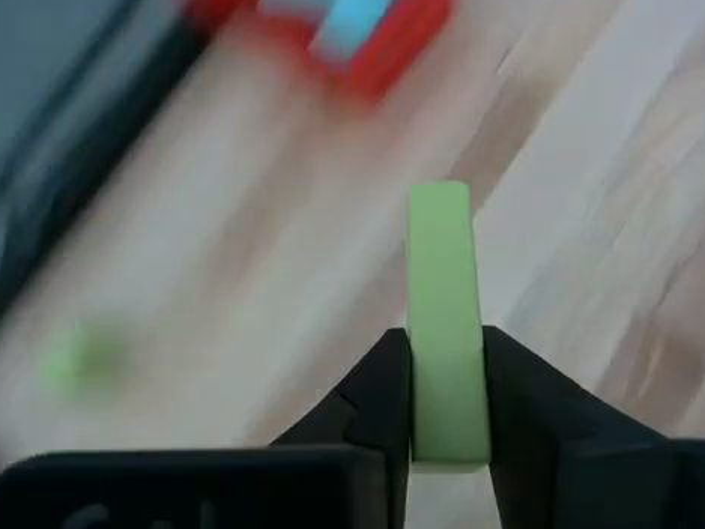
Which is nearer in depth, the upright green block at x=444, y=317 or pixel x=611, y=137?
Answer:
It's the upright green block at x=444, y=317.
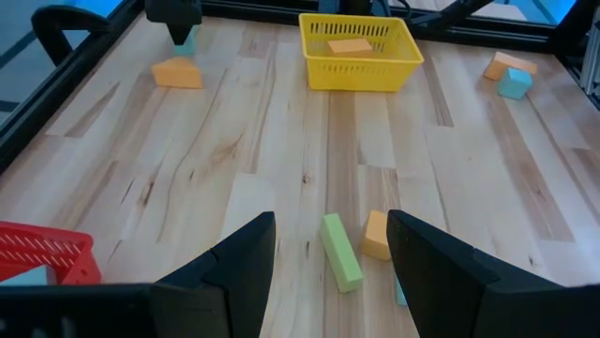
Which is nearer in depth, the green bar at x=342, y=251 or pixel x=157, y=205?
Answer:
It's the green bar at x=342, y=251.
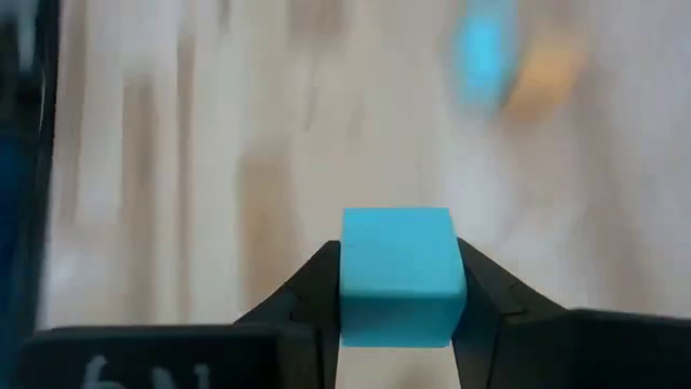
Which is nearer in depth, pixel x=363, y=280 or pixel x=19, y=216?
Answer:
It's pixel x=363, y=280.
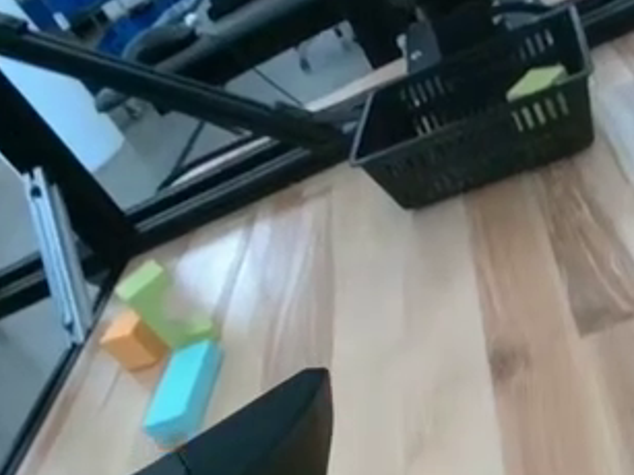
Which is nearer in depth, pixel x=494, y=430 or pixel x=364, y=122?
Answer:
It's pixel x=494, y=430.
